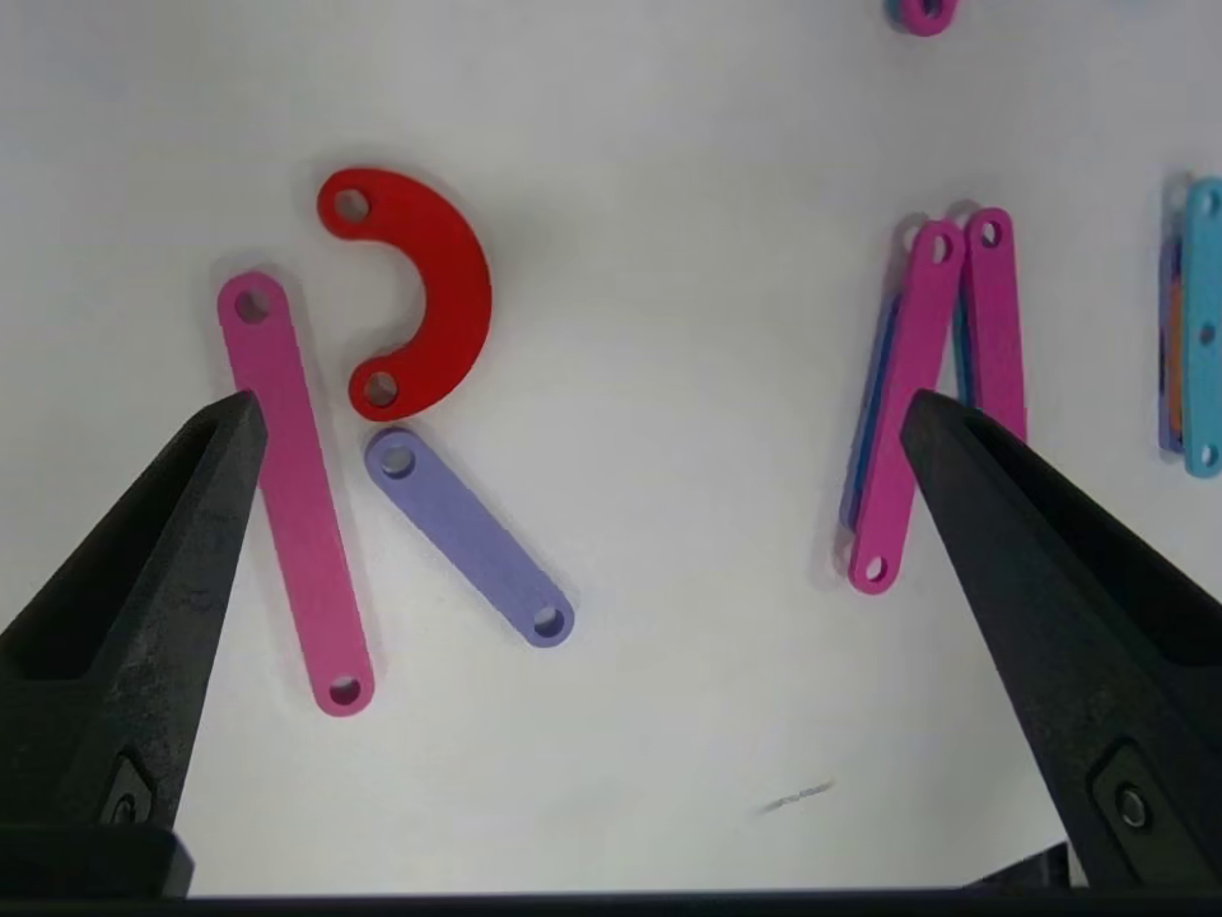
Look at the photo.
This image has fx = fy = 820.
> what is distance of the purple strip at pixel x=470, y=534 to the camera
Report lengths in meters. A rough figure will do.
Looks like 0.25 m.
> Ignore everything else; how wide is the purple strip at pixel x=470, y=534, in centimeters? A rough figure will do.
It's about 2 cm across.
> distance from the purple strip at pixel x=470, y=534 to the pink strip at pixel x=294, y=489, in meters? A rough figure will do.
approx 0.05 m
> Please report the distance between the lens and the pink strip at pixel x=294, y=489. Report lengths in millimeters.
The camera is 228 mm from the pink strip at pixel x=294, y=489.
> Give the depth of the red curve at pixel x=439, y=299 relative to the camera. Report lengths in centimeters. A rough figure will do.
23 cm, roughly.
